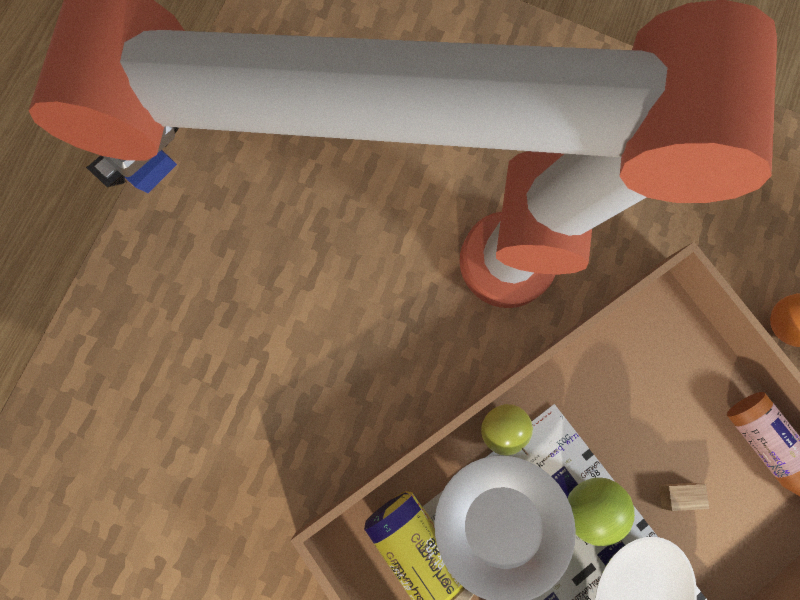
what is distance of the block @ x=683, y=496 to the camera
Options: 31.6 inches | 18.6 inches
31.6 inches
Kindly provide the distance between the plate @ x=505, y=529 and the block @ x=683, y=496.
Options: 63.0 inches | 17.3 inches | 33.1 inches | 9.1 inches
9.1 inches
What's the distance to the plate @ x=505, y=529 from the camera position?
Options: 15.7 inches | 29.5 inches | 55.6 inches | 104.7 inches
29.5 inches
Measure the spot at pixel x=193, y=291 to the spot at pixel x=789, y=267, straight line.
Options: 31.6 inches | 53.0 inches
31.6 inches
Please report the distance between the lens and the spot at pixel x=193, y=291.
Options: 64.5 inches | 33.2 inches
33.2 inches
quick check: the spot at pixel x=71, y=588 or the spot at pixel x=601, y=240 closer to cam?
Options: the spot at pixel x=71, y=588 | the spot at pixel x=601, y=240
the spot at pixel x=71, y=588
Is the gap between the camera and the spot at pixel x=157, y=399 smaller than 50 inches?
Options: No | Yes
Yes
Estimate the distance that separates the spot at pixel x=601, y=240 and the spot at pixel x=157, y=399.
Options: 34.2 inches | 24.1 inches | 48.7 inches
24.1 inches
